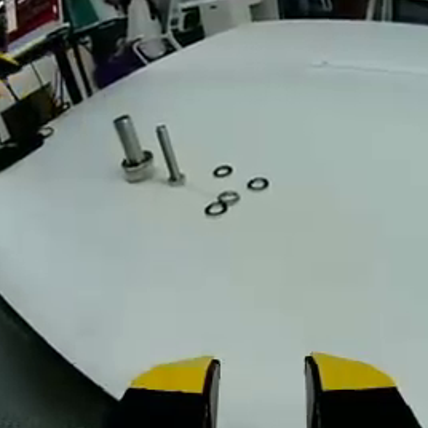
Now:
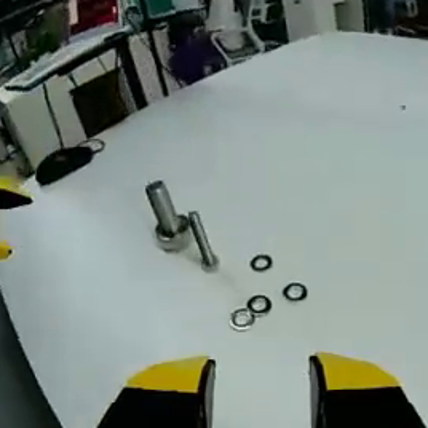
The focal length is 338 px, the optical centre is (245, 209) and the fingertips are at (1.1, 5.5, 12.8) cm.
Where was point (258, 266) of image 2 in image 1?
[221, 174]
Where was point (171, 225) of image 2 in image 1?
[137, 157]
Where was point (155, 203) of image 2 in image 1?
[123, 135]
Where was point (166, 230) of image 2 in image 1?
[133, 162]
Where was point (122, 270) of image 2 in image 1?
[92, 206]
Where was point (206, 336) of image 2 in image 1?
[182, 240]
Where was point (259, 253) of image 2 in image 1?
[220, 165]
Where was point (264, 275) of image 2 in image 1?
[227, 179]
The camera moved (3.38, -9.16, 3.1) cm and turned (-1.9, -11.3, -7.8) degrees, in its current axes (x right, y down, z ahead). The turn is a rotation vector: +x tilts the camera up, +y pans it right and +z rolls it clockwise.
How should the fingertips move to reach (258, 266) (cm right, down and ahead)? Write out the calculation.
Same point in image 1: (221, 174)
Lens distortion: small
Corrected for the turn = (221, 174) rotated by (1.9, 11.3, 7.8) degrees = (294, 164)
Shift in y = 164 - 266 = -102 px
Pixels from centre = 164 - 209 = -45 px
Depth = (focal length · move down - pixels from centre · move ahead) / shift = (338 · (-9.16) - (-45) · 3.1) / (-102) = (-3096.08 - (-139.5)) / (-102) = -2956.58 / (-102) = 29.0 cm
Right of the camera = (x - centre x) · depth / focal length = (258 - 245) · 29.0 / 338 = 1.1 cm
Down from the camera = (y - centre y) · depth / focal length = (266 - 209) · 29.0 / 338 = 4.9 cm
Offset = (right, down, depth) - fingertips = (1.1, 4.9, 29.0) - (1.1, 5.5, 12.8) = (0.0, -0.6, 16.2) cm
Between the fingers? no
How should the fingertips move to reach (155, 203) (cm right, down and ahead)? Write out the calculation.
Same point in image 1: (123, 135)
Lens distortion: too large to triangulate
Depth ≈ 29.5 cm
Right of the camera ≈ -8.1 cm
Down from the camera ≈ -0.6 cm
Offset = (right, down, depth) - fingertips = (-8.1, -0.6, 29.5) - (1.1, 5.5, 12.8) = (-9.2, -6.1, 16.7) cm
Between the fingers? no
